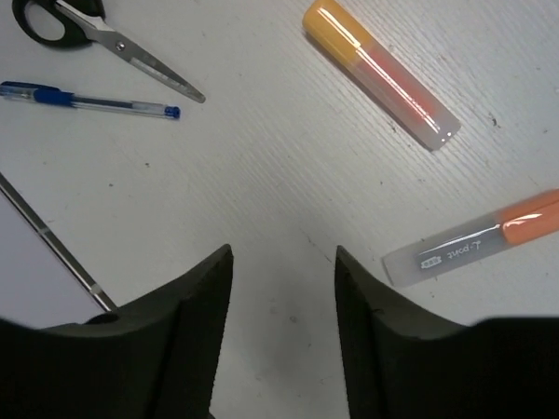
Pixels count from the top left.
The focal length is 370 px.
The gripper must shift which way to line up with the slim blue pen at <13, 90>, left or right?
The slim blue pen at <13, 90>? left.
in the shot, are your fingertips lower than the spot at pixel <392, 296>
No.
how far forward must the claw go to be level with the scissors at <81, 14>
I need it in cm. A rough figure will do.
19 cm from the fingertips.
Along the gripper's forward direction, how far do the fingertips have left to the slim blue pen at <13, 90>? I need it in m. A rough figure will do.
0.16 m or so.
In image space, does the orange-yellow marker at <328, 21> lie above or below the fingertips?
In the 2D image, the orange-yellow marker at <328, 21> is above the fingertips.
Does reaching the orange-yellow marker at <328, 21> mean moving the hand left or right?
Right!
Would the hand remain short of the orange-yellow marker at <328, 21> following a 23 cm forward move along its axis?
no
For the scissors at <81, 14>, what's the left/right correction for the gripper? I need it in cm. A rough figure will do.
Approximately 15 cm to the left.
